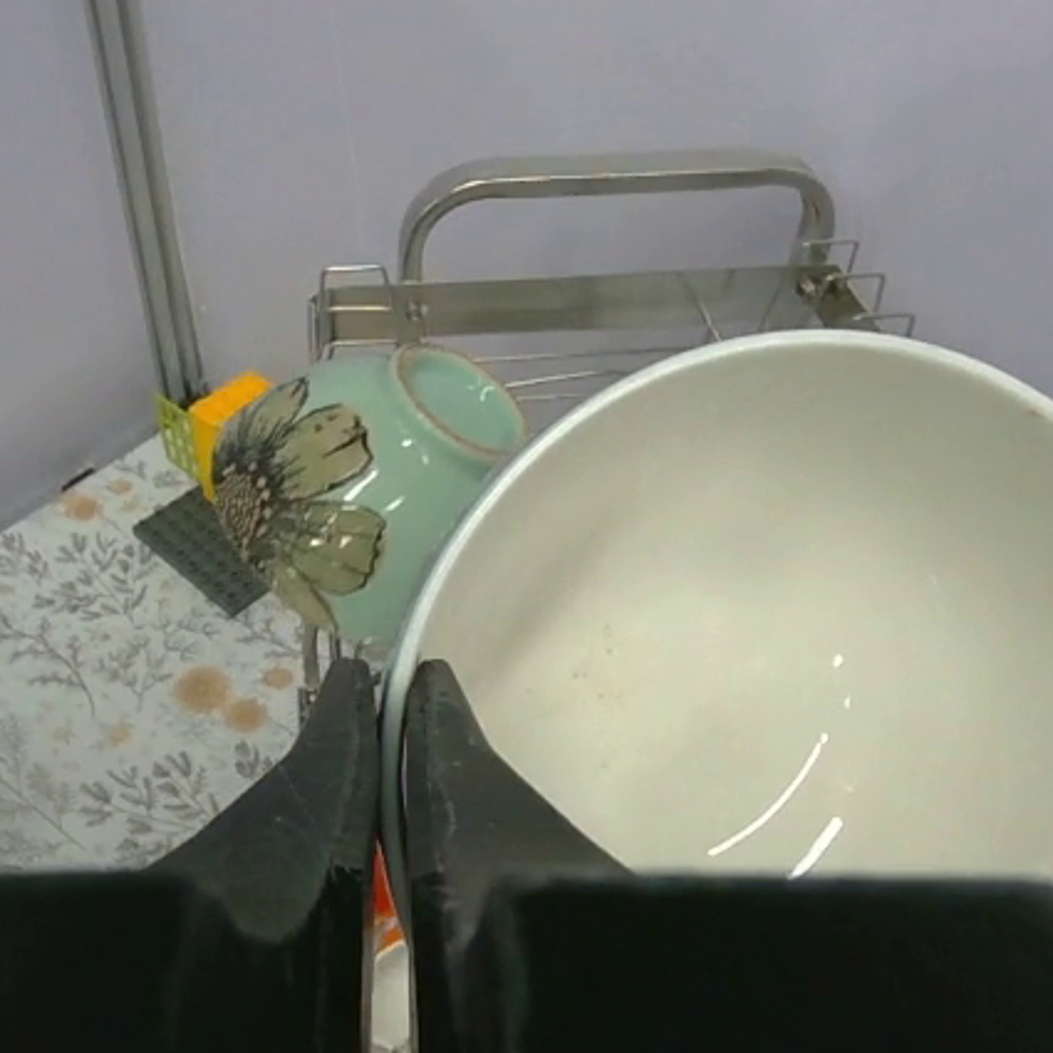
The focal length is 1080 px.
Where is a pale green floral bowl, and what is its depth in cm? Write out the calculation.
Position in the image: (358, 454)
Endpoints: (273, 589), (430, 348)
Size in the image = sqrt((430 - 273)^2 + (589 - 348)^2) = 288 px
Real size ≈ 9.3 cm
Distance from the camera = focal length * real size / size in the image = 1080 * 9.3 / 288 = 34.9 cm
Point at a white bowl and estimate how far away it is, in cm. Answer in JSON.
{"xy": [811, 608], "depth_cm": 16.9}
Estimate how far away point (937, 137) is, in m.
0.46
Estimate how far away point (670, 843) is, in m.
0.17
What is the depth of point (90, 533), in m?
0.88
